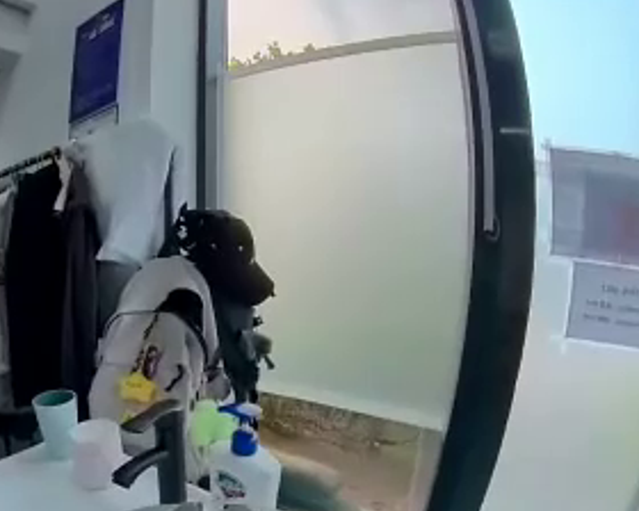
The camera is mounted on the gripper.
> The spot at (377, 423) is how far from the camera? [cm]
113.8 cm.
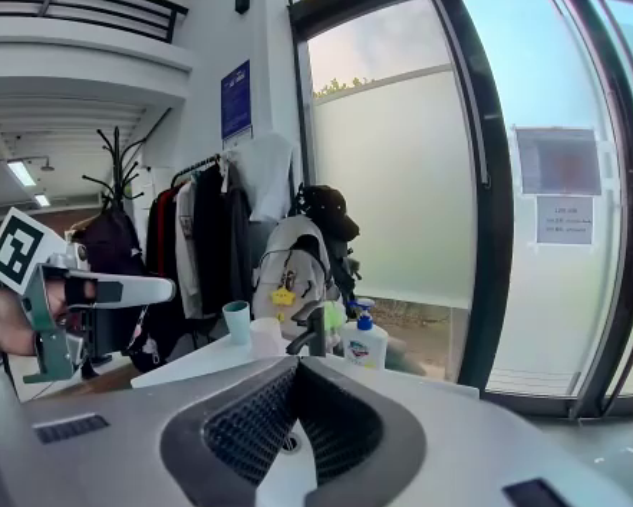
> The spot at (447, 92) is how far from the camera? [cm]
86.3 cm.
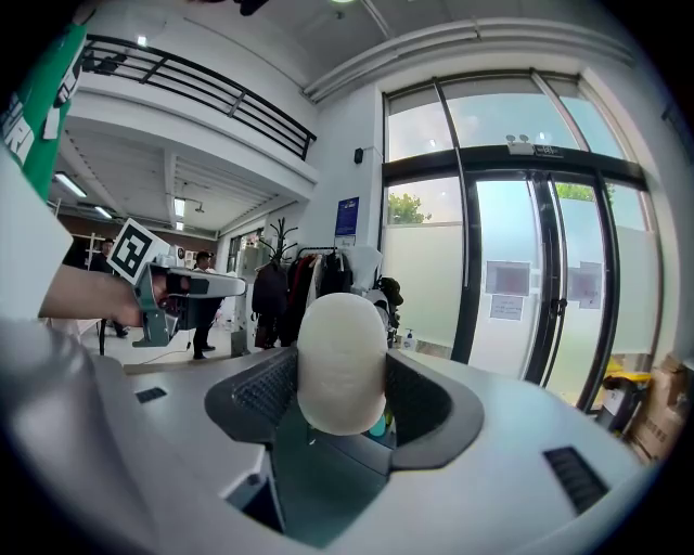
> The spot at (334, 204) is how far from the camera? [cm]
201.9 cm.
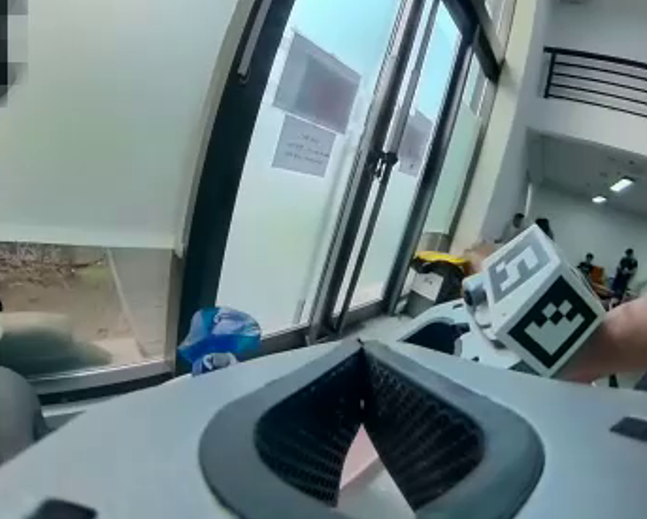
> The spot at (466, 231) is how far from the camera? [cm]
264.3 cm.
